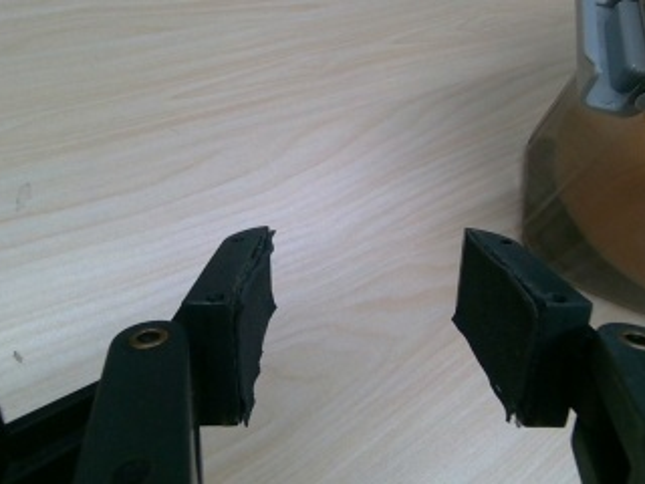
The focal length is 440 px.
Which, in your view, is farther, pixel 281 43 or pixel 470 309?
pixel 281 43

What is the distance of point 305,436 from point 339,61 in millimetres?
252

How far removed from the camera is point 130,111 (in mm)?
258

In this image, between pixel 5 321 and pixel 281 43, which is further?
pixel 281 43

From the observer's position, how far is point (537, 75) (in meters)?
0.362

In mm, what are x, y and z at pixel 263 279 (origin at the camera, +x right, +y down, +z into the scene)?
(-13, 8, 94)

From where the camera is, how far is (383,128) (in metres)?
0.294

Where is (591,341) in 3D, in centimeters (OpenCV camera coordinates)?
(4.4, 1.6, 7.0)

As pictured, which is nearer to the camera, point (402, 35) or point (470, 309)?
point (470, 309)

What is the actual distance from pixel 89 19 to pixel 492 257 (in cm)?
31.2

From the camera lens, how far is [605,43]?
0.201m

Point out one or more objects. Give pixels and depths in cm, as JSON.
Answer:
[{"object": "bin", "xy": [639, 202], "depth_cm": 20.4}]

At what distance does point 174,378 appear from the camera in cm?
6.1

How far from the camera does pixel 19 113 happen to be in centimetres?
24.2

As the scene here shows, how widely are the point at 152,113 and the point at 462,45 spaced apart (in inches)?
10.08

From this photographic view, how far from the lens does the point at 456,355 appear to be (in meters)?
0.223

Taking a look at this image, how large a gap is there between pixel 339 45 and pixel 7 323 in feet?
0.894

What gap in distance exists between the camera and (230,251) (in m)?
0.095
